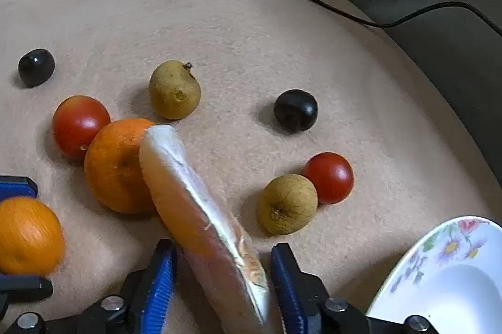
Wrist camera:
Along the image's vertical axis, the dark fruit located at (294,108) is displaced from the curved peeled citrus segment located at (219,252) in this direction: up.
Relative to the dark fruit located at (294,108), the curved peeled citrus segment in camera depth is closer.
